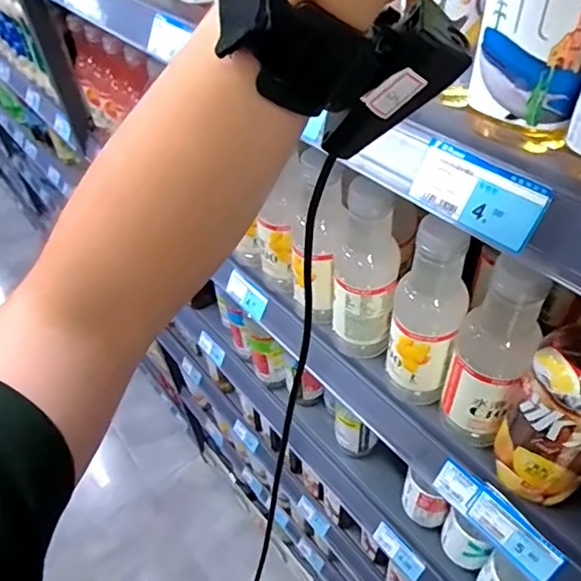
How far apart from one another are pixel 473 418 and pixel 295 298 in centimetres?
25.8

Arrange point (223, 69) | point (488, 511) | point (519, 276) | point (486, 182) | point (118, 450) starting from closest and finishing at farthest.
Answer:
point (223, 69), point (486, 182), point (519, 276), point (488, 511), point (118, 450)

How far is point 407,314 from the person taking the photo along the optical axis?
0.469m

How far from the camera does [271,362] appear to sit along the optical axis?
83.8cm

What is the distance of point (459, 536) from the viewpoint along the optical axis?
0.639 meters

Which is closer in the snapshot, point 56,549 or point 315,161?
point 315,161

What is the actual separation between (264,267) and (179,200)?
1.357ft

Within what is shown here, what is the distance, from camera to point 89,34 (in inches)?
33.81

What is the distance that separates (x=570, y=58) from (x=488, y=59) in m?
0.042

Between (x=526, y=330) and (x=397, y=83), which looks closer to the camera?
(x=397, y=83)

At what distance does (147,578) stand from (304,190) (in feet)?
5.206

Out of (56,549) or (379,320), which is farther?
(56,549)

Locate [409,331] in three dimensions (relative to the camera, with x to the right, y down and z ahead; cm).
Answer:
(10.6, 3.7, 46.7)

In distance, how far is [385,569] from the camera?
0.907 metres

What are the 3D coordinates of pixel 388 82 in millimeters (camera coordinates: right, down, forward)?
(41, -88, 221)

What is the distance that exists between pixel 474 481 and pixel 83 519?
1622 mm

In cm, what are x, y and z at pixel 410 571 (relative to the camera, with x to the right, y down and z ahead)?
(16.3, 38.1, 70.3)

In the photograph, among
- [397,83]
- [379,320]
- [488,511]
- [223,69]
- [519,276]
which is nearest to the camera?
[223,69]

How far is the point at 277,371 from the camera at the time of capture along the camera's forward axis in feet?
2.798

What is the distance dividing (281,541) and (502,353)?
1386mm

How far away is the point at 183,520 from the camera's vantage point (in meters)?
1.743

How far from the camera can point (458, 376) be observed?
1.482 ft

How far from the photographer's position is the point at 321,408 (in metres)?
0.875
